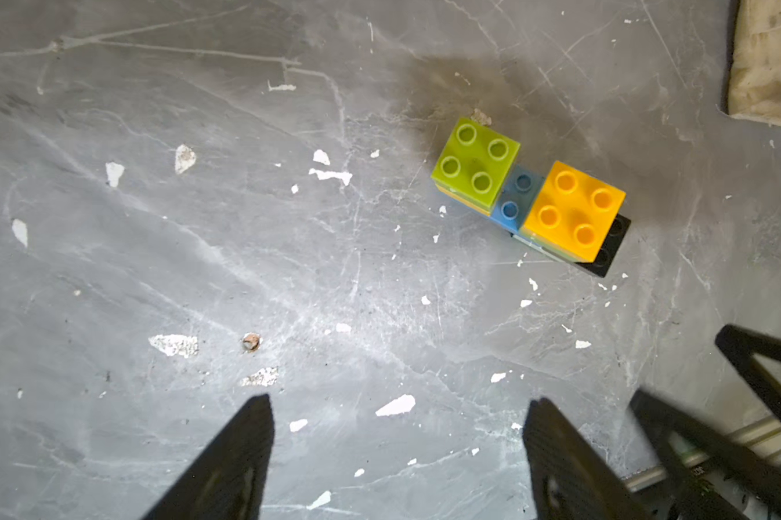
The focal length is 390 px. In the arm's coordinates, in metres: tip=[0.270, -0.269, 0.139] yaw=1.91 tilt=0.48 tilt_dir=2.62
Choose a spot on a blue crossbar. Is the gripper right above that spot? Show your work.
Blue crossbar: at (516, 199)
Spot straight below the gripper: (304, 263)
Gap right in the image: about 0.091 m
Gap up in the image: about 0.037 m
Image right, in the arm's axes = (cos(yaw), sin(yaw)) = (cos(1.91), sin(1.91)) = (-0.333, 0.943)
Image up, in the arm's axes = (-sin(yaw), cos(yaw)) = (-0.943, -0.333)
Move = gap right * image right + gap up * image up = 0.091 * (-0.333, 0.943) + 0.037 * (-0.943, -0.333) = (-0.065, 0.073) m
Target = tip + move = (0.270, -0.269) + (-0.065, 0.073) = (0.205, -0.196) m
Distance to move = sqrt((-0.065)^2 + 0.073^2) = 0.098 m
Lined up (within 0.02 m)? 0.098 >= 0.02, so no
